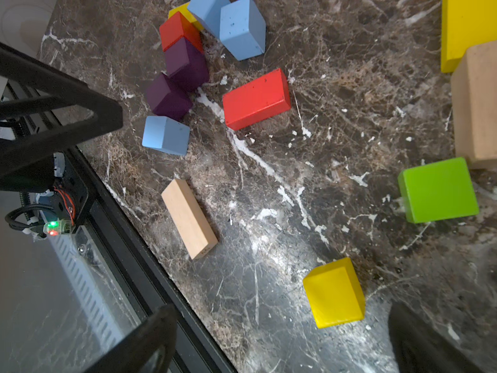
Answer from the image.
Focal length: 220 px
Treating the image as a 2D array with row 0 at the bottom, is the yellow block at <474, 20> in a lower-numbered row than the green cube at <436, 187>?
No.

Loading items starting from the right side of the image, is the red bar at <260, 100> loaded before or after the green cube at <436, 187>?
After.

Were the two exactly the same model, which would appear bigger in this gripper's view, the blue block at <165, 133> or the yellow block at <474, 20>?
The yellow block.

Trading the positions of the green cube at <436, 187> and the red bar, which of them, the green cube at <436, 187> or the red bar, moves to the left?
The green cube.

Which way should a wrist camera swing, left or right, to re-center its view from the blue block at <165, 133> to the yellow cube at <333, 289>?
Right.

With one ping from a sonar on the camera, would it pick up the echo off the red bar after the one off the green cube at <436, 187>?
Yes.

